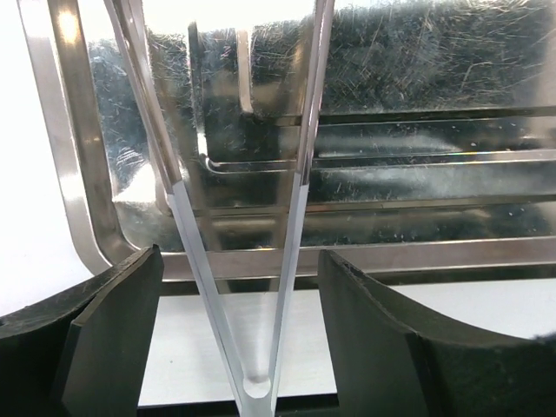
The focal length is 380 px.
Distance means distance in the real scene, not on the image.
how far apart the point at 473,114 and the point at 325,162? about 7.2 cm
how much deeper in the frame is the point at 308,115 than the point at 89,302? about 8.8 cm
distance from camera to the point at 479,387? about 5.1 cm
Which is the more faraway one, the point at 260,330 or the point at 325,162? the point at 260,330
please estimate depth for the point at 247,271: about 19.7 cm
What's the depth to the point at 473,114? about 18.2 cm
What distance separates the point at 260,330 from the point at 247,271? about 4.3 cm
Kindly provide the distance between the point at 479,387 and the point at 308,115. about 14.0 cm
